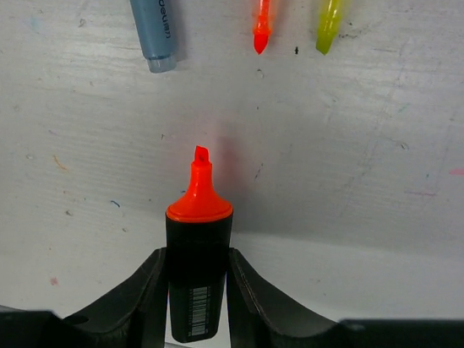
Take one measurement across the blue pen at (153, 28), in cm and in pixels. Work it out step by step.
True size ≈ 1.2 cm
Opposite edges: (138, 32), (172, 23)
Size in the image = √((172 − 138)² + (32 − 23)²) = 35 px
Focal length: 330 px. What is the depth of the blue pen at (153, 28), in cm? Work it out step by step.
Distance from the camera = focal length × true size ÷ size in the image = 330 × 1.2 ÷ 35 = 11.3 cm
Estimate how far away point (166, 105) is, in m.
0.131
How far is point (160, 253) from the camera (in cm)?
14.0
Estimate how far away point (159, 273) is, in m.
0.123
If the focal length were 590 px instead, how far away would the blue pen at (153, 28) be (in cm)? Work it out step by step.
Distance from the camera = focal length × true size ÷ size in the image = 590 × 1.2 ÷ 35 = 20.2 cm
